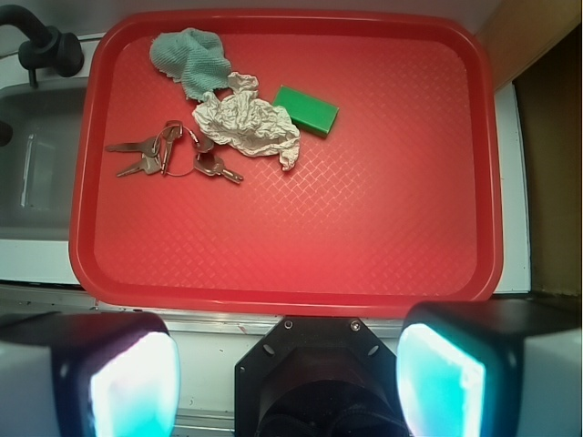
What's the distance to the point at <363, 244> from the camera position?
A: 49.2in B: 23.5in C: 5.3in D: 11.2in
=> D
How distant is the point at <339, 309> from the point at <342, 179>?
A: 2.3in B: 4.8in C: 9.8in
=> B
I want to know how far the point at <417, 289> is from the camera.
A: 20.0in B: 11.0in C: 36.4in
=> B
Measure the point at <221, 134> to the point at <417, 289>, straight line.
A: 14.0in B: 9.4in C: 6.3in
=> B
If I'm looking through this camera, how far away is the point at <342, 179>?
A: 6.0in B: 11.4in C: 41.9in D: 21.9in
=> B
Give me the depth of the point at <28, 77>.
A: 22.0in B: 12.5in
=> B
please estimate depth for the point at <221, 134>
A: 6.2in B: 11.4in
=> B
